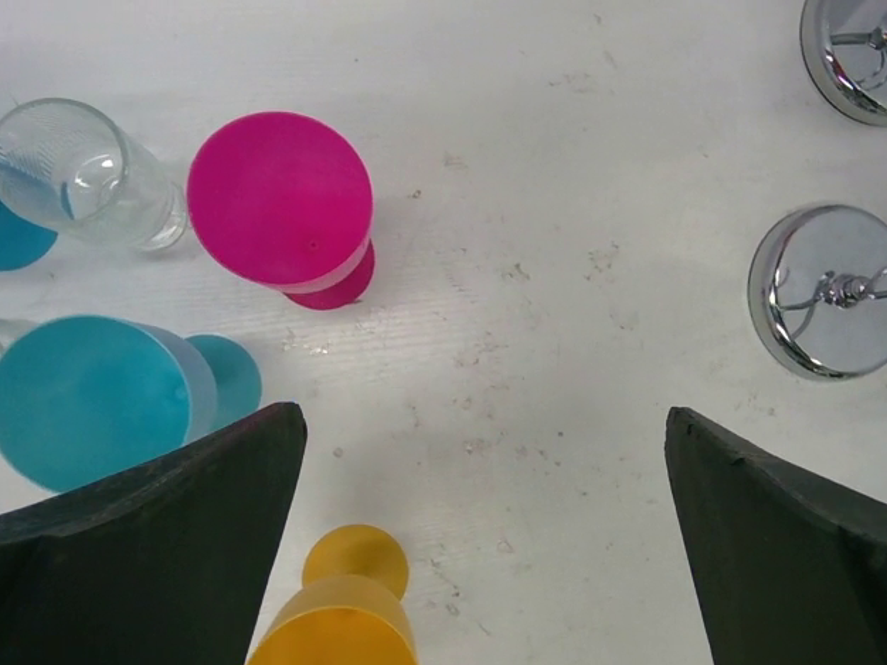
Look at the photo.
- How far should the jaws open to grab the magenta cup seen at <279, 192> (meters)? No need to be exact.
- About 0.08m.
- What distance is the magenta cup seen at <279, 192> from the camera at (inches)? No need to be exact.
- About 11in.
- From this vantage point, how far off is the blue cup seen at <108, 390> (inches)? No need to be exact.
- About 12in.
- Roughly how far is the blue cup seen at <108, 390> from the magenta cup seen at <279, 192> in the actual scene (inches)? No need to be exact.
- About 5in.
